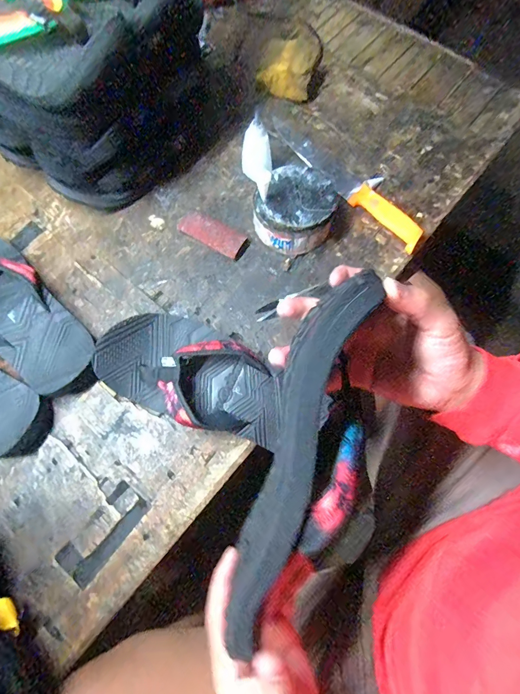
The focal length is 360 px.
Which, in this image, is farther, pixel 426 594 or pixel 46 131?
pixel 46 131

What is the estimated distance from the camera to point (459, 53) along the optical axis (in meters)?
0.60

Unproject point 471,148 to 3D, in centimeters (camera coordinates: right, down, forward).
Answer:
(31.5, -29.5, 52.9)

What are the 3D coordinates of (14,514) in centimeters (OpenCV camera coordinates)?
(-26.7, 18.2, 38.8)

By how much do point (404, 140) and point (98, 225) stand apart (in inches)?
18.51

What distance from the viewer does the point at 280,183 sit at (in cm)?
44.4

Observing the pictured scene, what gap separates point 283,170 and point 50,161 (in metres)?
0.29

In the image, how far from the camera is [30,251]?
0.49m

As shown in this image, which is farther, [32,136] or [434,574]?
[32,136]

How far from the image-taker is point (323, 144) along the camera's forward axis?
1.752 ft

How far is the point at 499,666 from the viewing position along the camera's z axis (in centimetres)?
24.7

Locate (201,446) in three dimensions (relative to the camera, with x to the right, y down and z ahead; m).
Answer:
(-0.067, 0.114, 0.408)

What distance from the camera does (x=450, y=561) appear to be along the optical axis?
0.33m

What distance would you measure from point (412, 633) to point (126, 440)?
13.50 inches

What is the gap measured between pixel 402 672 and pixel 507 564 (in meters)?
0.14

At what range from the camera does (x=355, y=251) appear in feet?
1.57

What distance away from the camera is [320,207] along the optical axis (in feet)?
1.41

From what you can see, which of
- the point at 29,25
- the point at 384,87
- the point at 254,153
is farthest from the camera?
the point at 384,87

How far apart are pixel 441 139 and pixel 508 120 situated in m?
0.11

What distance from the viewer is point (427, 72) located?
22.49 inches

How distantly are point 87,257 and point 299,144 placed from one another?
0.35 meters

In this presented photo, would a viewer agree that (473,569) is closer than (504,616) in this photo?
No

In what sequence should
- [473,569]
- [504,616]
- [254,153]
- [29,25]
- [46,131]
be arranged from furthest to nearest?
[254,153]
[46,131]
[29,25]
[473,569]
[504,616]
